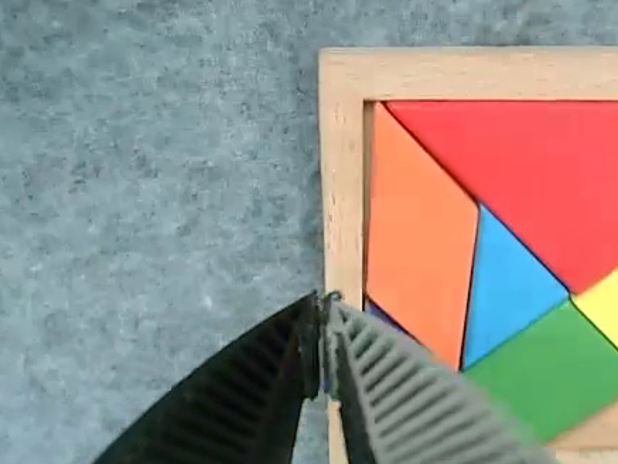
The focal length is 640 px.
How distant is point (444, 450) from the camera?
8.5 cm

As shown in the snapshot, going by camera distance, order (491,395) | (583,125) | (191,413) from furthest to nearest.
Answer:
1. (491,395)
2. (583,125)
3. (191,413)

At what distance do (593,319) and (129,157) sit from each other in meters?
0.121

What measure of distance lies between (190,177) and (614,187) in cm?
9.9

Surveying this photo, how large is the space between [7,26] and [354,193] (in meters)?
0.084

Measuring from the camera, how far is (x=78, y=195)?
0.163 meters

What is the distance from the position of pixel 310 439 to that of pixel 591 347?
0.087 meters

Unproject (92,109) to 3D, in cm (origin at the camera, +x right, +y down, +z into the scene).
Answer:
(-5.0, -2.8, 15.2)

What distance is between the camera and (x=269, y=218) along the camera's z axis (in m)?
0.162

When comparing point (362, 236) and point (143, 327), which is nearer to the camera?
point (362, 236)

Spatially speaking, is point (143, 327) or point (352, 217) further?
point (143, 327)

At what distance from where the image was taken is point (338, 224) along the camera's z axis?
15.2 cm

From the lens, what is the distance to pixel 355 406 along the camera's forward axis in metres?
0.098

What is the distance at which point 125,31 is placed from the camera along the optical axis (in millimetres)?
142

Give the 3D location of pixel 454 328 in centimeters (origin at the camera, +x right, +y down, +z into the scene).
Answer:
(3.7, 2.5, 16.2)

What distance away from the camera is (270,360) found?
11.1 centimetres

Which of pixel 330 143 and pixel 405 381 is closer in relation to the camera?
pixel 405 381

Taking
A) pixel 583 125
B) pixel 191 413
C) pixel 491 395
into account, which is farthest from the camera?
pixel 491 395

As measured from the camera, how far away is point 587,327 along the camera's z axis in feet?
0.517

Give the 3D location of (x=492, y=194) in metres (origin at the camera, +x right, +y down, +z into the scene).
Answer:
(0.042, -0.009, 0.143)

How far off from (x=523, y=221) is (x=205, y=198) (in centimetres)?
7.7

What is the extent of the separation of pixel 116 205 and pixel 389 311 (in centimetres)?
7.4

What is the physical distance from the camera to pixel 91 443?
0.670 feet
